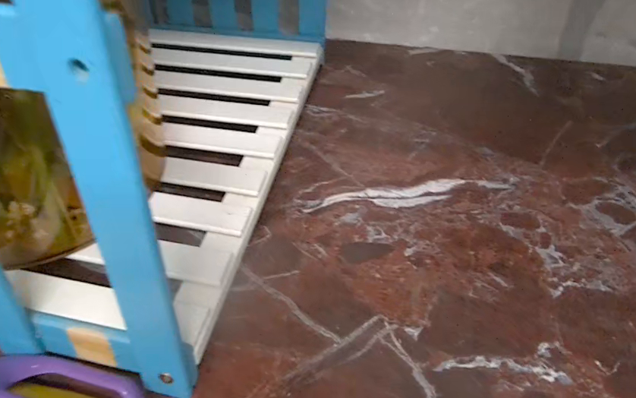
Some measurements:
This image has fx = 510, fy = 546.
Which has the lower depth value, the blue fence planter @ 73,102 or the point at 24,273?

the blue fence planter @ 73,102

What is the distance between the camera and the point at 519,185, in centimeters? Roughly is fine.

32 cm

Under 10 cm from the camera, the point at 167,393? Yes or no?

no

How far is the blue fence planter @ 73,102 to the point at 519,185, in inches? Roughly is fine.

10 in

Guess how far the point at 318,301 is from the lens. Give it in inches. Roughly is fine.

10 in

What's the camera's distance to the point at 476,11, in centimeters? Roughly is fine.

45 cm

